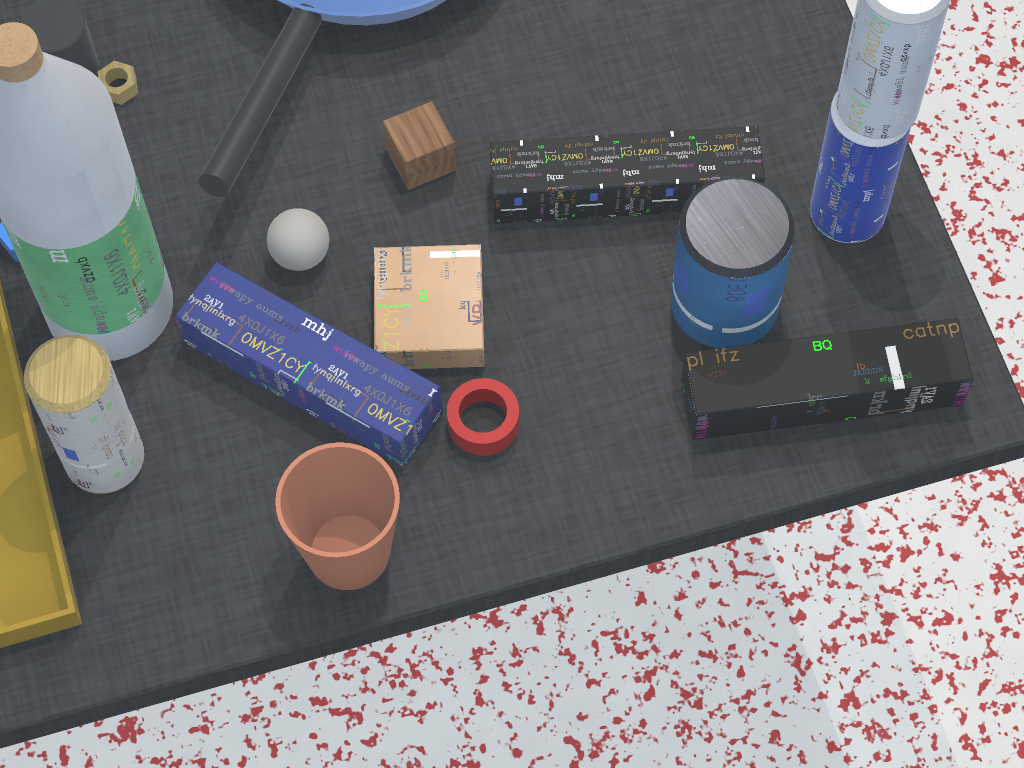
Query: Hey, which is nearer the camera, the block at 420,145 or pixel 1005,322?
Result: The block at 420,145
Query: Figure out whether pixel 612,403 or pixel 917,149 is nearer the camera.
Result: Pixel 612,403
Query: How far does the bottle at 76,202 lie from the point of view of this shot? Give it in metres.
Result: Approx. 1.32 metres
Query: So how far away from us is the box at 616,172 in this picture? Give it in metres.
Result: Approx. 1.51 metres
Query: Is pixel 409,355 less than 3 metres from the camera?
Result: Yep
Query: Does the camera see pixel 165,173 from a shorter distance than pixel 741,622?
Result: Yep
Query: distance from camera to pixel 99,757? Give it in metres.
Result: Approx. 2.15 metres
